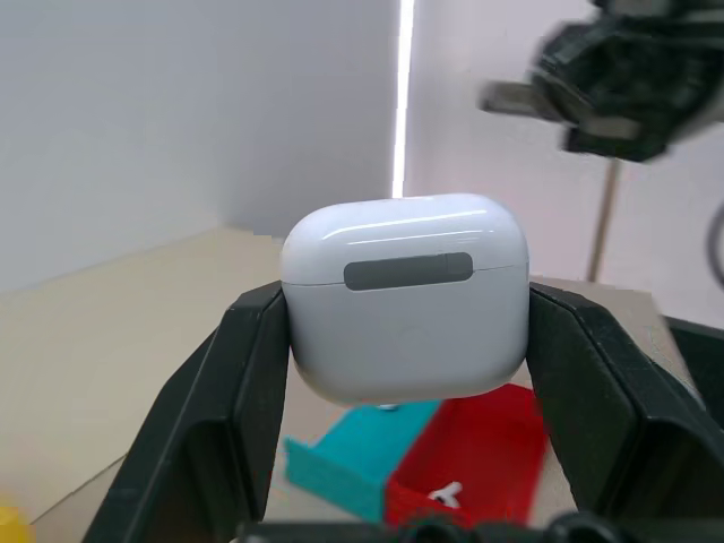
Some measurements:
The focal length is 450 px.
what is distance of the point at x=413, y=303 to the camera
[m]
0.089 metres, roughly.
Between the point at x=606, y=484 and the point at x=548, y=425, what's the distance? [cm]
roughly 2.0 centimetres
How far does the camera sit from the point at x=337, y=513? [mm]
Around 267 millimetres.
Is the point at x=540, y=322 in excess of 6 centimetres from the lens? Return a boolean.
True
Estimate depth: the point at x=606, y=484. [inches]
Somewhere near 2.6 inches.
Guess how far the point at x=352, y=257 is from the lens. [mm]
About 87 millimetres from the camera.
